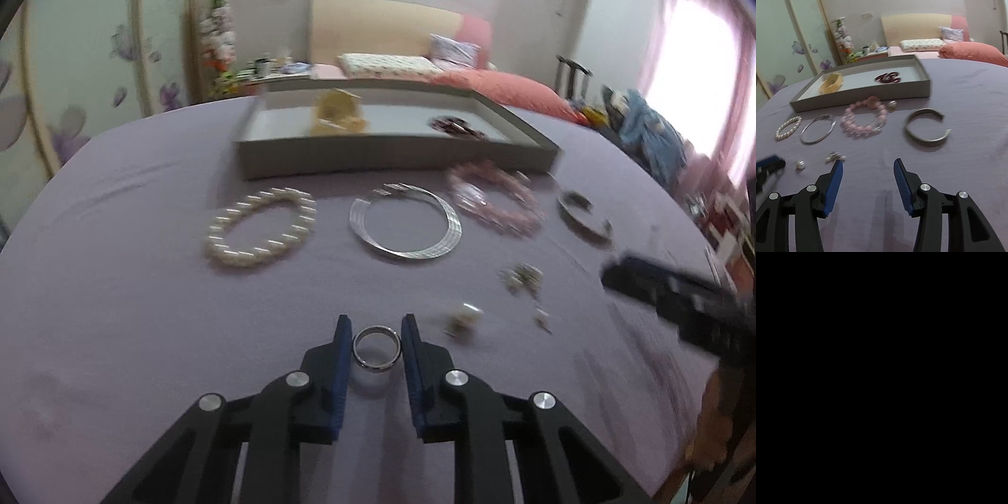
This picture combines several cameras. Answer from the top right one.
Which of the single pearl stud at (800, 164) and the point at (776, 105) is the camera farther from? point at (776, 105)
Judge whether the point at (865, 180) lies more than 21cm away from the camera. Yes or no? No
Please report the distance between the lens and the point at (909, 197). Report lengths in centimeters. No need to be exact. 7
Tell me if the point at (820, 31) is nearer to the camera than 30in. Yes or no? No
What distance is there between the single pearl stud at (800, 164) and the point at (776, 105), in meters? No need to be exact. 0.39
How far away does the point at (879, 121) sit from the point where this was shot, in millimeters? 203
